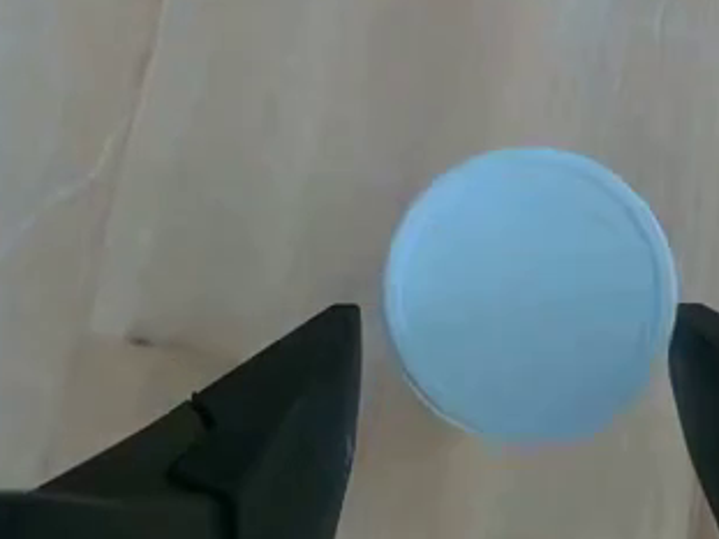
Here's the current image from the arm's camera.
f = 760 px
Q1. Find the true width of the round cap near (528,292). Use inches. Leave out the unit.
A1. 1.4

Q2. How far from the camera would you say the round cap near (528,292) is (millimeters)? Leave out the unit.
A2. 89

